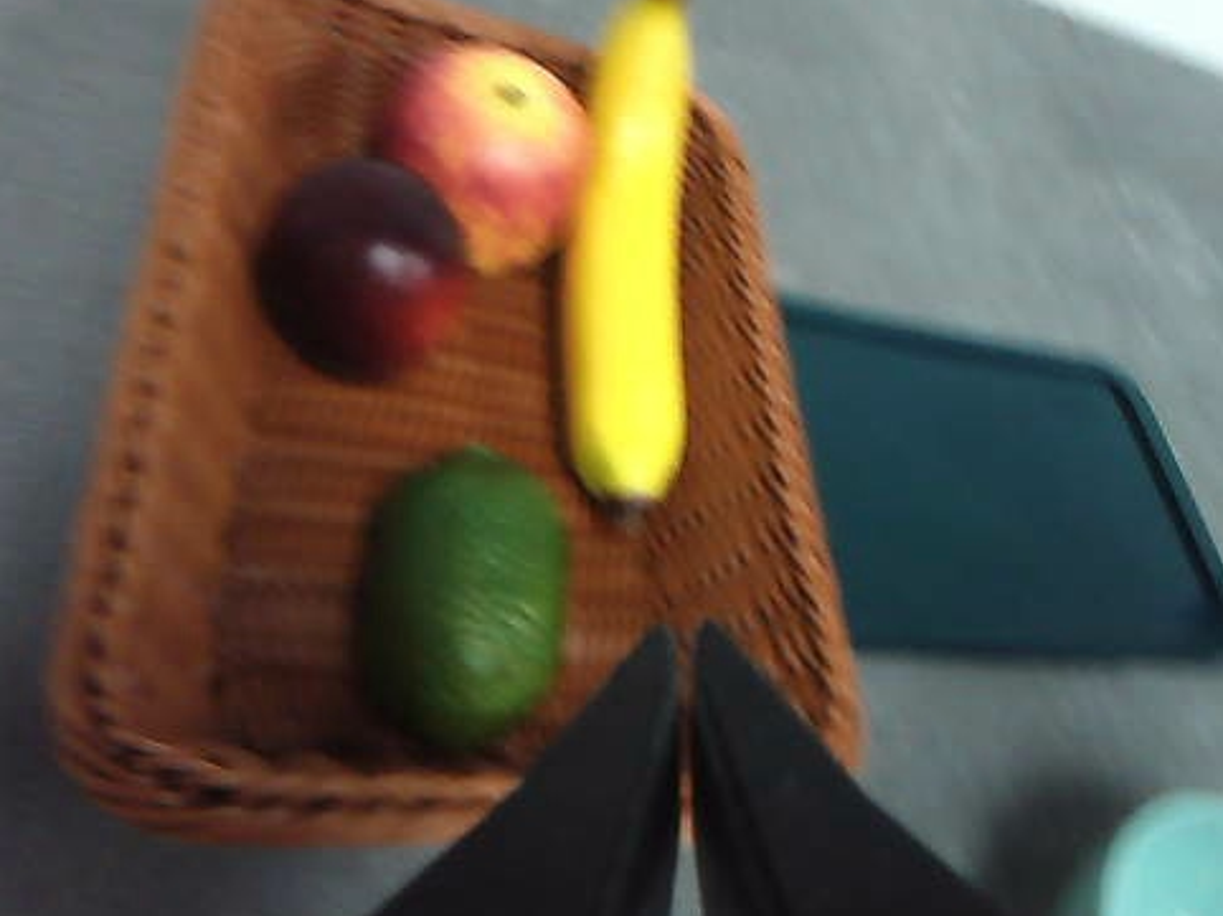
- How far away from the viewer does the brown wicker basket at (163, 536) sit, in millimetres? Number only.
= 270
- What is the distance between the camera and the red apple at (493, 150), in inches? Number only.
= 14.4
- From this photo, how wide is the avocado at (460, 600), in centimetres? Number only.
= 5.4
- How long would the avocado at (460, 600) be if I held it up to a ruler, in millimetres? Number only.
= 81
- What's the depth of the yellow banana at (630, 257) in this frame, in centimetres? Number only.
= 39.6
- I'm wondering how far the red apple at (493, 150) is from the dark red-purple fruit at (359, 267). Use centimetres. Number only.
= 6.4
